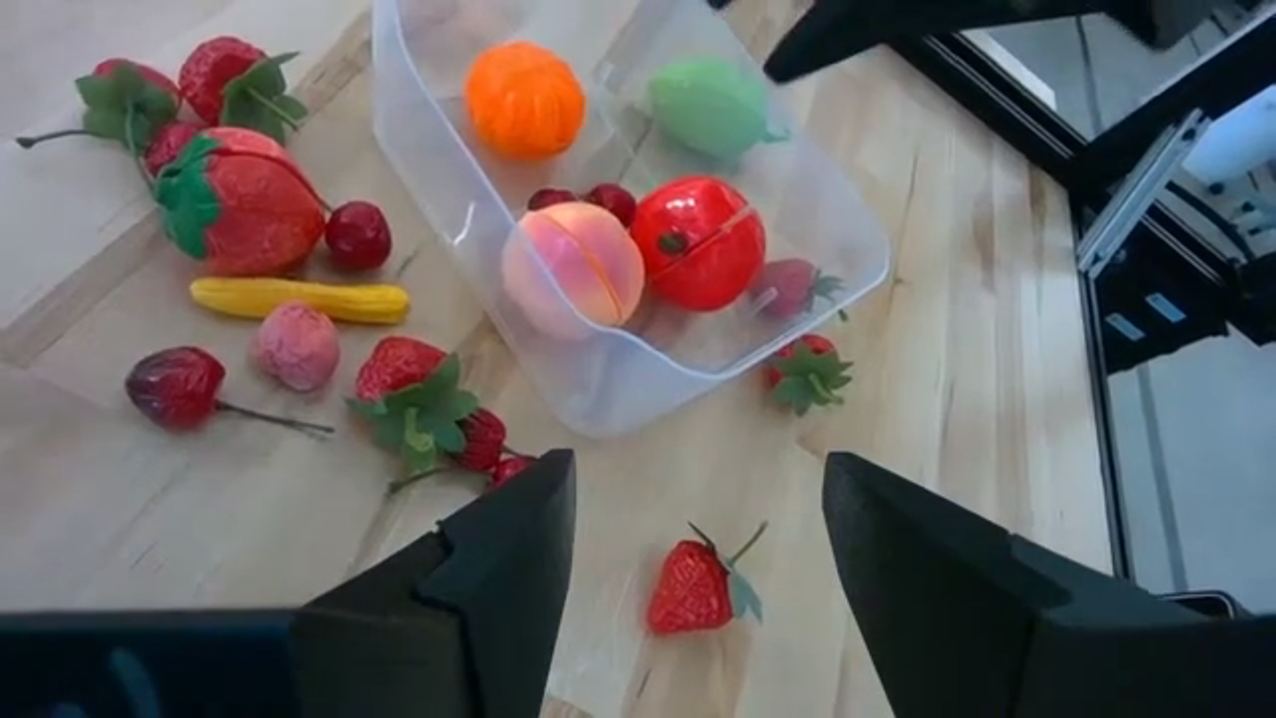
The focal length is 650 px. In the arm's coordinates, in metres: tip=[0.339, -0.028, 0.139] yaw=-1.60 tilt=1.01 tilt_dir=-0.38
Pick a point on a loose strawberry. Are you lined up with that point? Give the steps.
Loose strawberry: at (694, 585)
Spot straight below the gripper: (476, 620)
Gap right in the picture ≈ 0.066 m
Gap up in the picture ≈ 0.013 m
Picture right, in the arm's axes = (cos(yaw), sin(yaw)) = (cos(-1.60), sin(-1.60)) = (-0.029, -1.000)
Picture up, in the arm's axes = (-sin(yaw), cos(yaw)) = (1.000, -0.029)
Move = gap right · picture right + gap up · picture up = 0.066 · (-0.029, -1.000) + 0.013 · (1.000, -0.029) = (0.011, -0.066) m
Goal = tip + move = (0.339, -0.028) + (0.011, -0.066) = (0.350, -0.094) m
Length of the move = √(0.011² + (-0.066)²) = 0.067 m
Lined up (within 0.02 m)? 0.067 ≥ 0.02, so no
